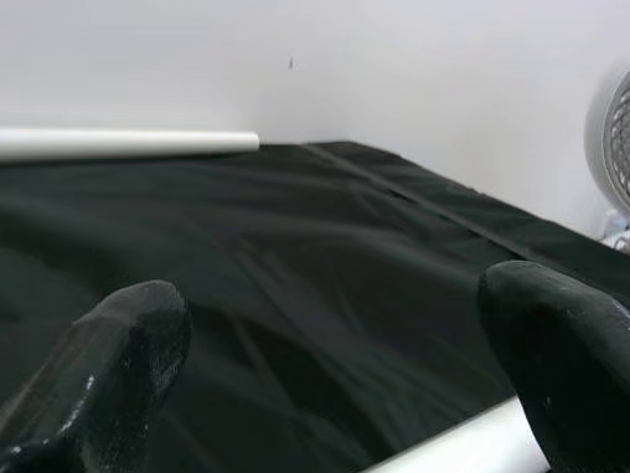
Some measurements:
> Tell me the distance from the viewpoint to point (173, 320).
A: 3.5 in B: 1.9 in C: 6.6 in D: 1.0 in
A
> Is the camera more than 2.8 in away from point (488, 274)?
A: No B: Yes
B
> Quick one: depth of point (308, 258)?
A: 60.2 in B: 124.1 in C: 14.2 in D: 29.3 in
C
